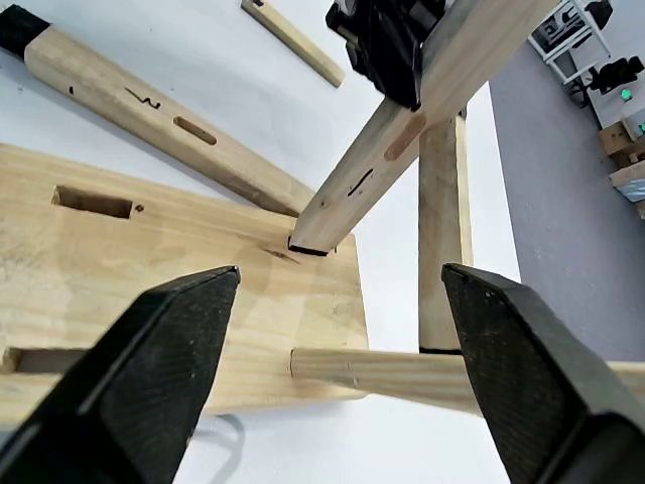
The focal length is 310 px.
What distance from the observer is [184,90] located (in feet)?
0.895

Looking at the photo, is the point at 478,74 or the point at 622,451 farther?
the point at 478,74

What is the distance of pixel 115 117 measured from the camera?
0.221 metres

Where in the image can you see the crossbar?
(443,231)

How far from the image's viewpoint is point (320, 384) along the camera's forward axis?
0.712ft

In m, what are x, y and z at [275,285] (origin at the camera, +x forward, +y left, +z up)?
(0.225, 0.044, -0.021)

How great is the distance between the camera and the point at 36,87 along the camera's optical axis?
204 mm

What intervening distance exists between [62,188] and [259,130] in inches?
6.97

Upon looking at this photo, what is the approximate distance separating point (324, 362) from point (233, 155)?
182 mm

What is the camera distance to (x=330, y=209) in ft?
0.725

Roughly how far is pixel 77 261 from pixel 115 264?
0.017 metres

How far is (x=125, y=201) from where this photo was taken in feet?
0.628

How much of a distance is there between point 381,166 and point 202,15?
282 mm

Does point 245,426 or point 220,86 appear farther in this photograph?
point 220,86

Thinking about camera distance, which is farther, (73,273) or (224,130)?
(224,130)

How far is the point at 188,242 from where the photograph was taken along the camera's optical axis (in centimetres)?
20.2

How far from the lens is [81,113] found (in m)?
0.213

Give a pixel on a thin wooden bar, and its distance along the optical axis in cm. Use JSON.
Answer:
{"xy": [293, 39], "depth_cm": 37.4}

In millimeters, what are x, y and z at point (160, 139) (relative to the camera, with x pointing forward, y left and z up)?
(231, 132, 88)
